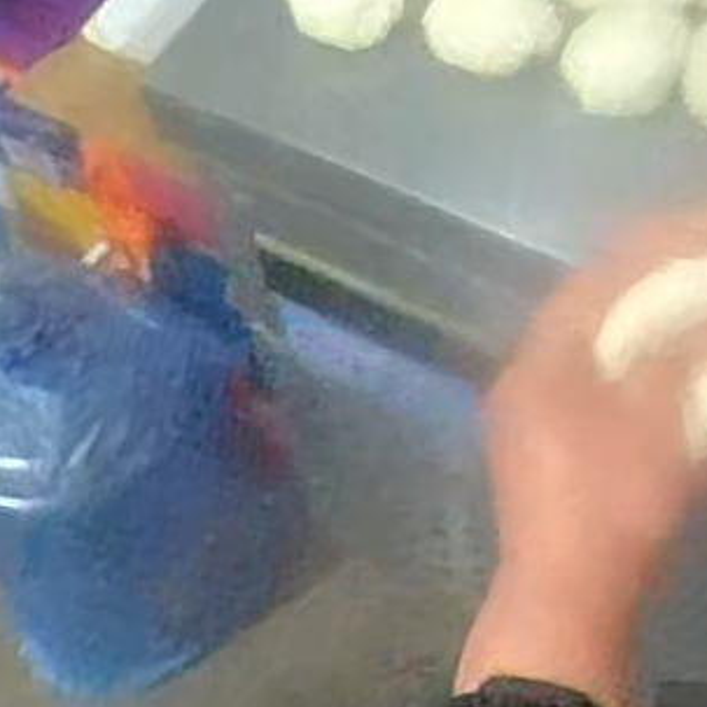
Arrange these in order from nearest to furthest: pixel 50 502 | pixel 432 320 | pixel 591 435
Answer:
pixel 591 435
pixel 432 320
pixel 50 502

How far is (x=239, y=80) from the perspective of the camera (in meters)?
0.842

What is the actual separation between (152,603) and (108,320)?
1.090 feet

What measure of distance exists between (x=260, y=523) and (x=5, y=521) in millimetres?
227

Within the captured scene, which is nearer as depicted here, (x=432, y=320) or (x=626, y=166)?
(x=626, y=166)

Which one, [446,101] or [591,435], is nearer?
[591,435]

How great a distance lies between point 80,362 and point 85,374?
0.034 feet

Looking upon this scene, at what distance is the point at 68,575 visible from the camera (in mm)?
1347

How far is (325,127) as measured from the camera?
32.36 inches

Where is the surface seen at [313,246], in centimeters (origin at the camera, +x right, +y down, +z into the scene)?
(-2.5, -6.8, 91.7)

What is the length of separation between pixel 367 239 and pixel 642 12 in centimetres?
21.2

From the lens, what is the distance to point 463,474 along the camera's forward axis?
109.3 cm

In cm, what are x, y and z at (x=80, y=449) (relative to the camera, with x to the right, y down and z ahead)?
(-23.1, 8.2, 121.5)

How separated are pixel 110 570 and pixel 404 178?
2.188 feet

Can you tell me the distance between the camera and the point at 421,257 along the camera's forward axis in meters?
0.881

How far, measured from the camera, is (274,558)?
1340 mm

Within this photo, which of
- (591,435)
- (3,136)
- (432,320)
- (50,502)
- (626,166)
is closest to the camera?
(591,435)

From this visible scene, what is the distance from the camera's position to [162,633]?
1.407m

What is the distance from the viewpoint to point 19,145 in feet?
4.788

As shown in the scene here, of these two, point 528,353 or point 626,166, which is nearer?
point 528,353

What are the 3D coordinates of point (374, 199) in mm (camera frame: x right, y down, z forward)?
(13, -89, 835)

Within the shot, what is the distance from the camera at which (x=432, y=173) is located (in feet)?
2.668

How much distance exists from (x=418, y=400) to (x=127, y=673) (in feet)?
1.925
